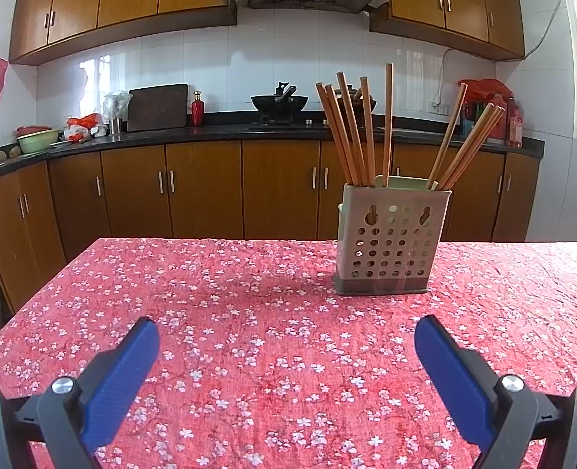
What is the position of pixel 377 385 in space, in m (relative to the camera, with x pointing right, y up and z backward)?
(0.080, -0.136, -0.247)

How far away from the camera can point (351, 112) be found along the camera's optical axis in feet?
0.924

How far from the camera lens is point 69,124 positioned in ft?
5.417

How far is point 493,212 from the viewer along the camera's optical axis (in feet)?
5.455

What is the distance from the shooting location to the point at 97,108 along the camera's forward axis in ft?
5.820

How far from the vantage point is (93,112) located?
1779 mm

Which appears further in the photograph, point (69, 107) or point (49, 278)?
point (69, 107)

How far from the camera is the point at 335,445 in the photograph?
0.191 meters

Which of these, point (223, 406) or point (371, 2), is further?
point (371, 2)

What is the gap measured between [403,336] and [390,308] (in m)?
0.055

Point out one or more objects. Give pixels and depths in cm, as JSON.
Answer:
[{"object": "perforated holder", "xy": [390, 240], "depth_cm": 36.1}, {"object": "red floral tablecloth", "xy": [268, 389], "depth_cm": 24.6}]

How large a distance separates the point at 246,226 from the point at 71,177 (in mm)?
1040

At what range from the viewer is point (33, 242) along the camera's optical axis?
1231 mm

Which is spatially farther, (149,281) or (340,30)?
(340,30)

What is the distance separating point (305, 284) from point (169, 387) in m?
0.228

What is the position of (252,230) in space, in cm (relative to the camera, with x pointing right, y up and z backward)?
(-18.4, 2.0, -159.1)

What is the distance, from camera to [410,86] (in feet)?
6.218

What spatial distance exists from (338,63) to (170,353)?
6.680 feet
